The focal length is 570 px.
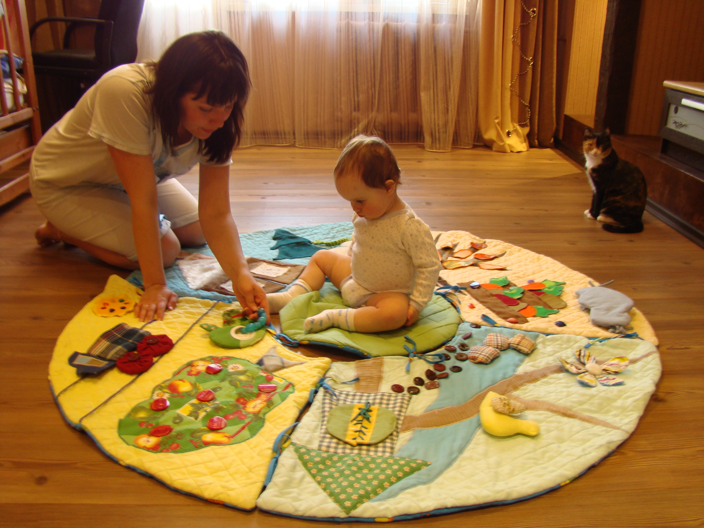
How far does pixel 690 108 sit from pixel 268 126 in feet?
7.64

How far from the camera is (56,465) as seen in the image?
3.60 feet

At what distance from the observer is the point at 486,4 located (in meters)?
3.38

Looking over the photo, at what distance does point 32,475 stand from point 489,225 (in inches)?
71.8

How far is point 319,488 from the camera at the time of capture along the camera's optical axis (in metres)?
1.04

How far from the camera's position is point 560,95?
12.0 ft

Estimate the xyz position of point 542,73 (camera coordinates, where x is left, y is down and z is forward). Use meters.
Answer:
(-1.18, -1.19, 3.56)

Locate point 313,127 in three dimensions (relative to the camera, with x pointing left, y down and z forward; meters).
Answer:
(0.24, -0.87, 3.63)

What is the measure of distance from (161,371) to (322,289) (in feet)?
1.89

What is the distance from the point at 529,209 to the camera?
8.41 ft

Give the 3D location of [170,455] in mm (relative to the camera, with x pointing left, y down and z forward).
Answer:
(349, 368, 1103)

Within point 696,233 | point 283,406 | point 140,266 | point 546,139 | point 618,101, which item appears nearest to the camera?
point 283,406

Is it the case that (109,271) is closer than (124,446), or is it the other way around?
(124,446)

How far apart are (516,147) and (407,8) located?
1.07 m

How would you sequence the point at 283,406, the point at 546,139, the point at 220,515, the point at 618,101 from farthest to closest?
the point at 546,139, the point at 618,101, the point at 283,406, the point at 220,515

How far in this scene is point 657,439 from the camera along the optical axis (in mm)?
1191

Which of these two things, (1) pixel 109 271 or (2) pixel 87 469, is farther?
(1) pixel 109 271

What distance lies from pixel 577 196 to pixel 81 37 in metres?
3.01

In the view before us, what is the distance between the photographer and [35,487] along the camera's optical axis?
3.43ft

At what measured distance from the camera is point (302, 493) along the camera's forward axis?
103 centimetres

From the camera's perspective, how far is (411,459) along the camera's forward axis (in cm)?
111

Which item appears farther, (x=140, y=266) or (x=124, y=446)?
(x=140, y=266)

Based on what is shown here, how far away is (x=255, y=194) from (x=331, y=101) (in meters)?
1.19
